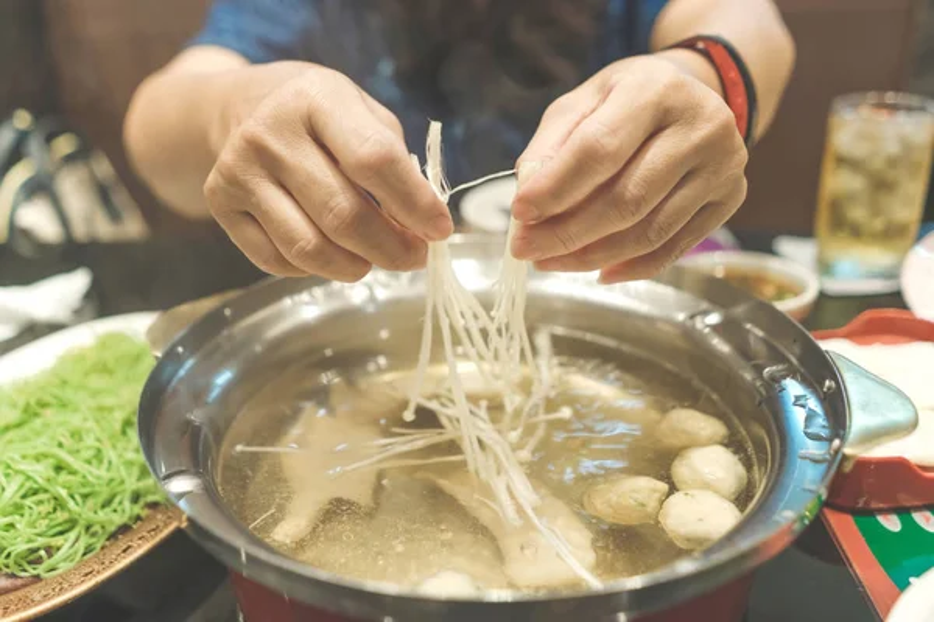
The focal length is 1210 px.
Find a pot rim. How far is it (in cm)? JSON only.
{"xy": [612, 594], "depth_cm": 41.4}
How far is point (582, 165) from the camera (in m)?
0.491
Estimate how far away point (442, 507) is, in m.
0.535
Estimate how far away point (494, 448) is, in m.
0.562
